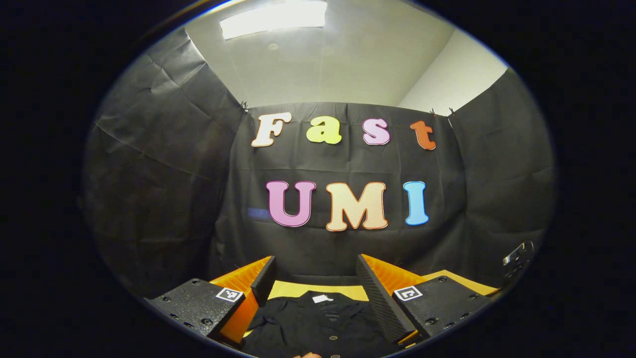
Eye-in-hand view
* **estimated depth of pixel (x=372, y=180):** 83 centimeters
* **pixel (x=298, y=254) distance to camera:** 79 centimeters
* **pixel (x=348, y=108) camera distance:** 99 centimeters
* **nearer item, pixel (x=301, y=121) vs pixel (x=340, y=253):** pixel (x=340, y=253)
